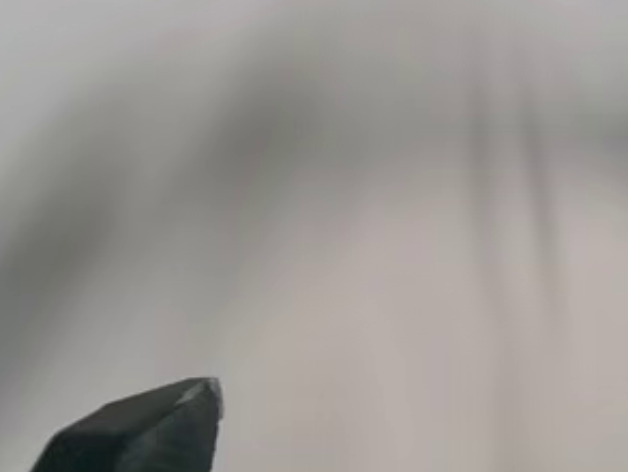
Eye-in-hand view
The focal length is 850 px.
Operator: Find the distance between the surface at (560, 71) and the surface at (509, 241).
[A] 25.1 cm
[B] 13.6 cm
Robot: [B] 13.6 cm
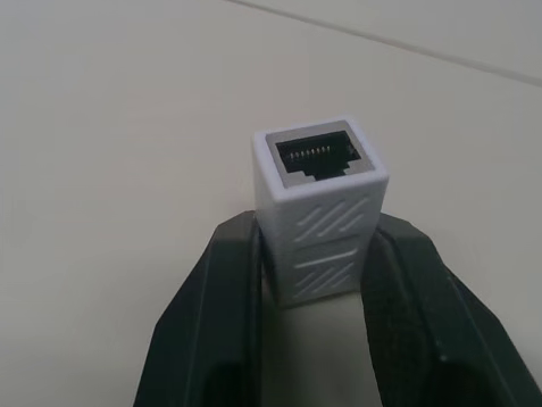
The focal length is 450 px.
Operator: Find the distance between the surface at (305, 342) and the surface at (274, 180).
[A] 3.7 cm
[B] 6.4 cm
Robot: [A] 3.7 cm
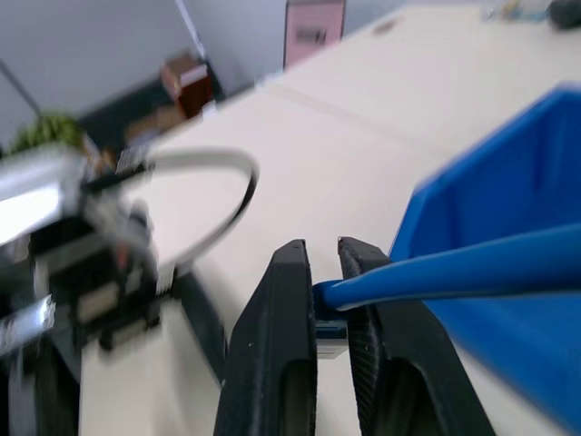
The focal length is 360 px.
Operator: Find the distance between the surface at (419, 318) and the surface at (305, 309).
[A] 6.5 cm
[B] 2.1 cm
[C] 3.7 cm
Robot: [B] 2.1 cm
